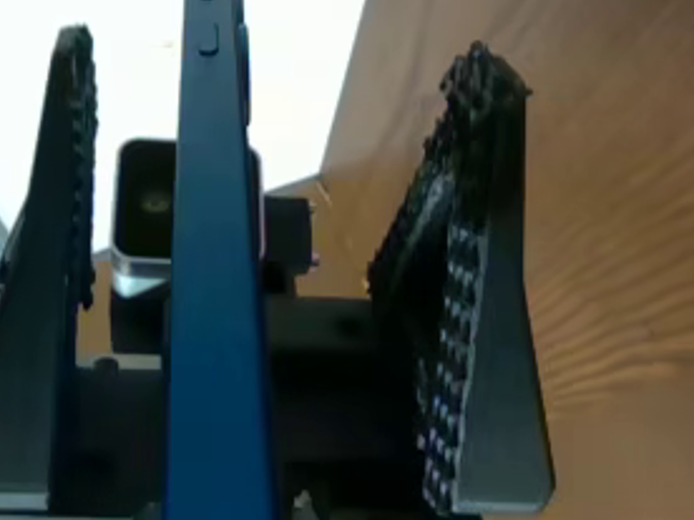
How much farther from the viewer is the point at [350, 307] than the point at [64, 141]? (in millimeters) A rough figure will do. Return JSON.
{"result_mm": 75}
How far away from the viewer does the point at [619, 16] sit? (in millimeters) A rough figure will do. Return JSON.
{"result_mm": 406}
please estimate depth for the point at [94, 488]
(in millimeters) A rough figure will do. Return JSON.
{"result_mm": 141}
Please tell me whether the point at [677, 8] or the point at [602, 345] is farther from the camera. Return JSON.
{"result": "point at [602, 345]"}
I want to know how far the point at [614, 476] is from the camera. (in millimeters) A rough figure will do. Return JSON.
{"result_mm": 568}
